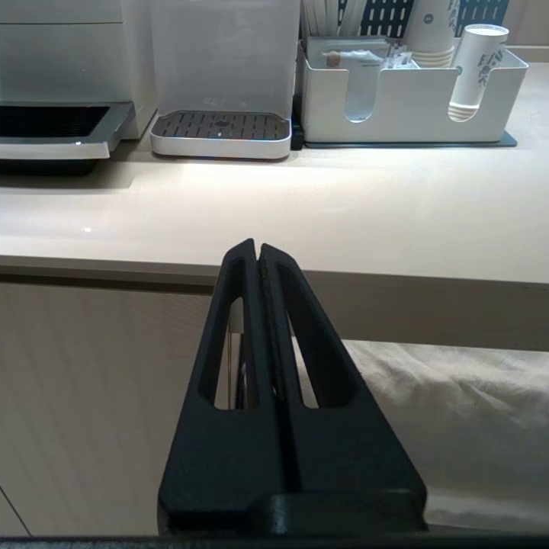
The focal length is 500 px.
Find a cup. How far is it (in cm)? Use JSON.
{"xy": [479, 54], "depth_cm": 62.6}
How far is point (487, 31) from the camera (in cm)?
62.2
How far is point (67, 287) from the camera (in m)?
0.53
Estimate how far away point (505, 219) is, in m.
0.55
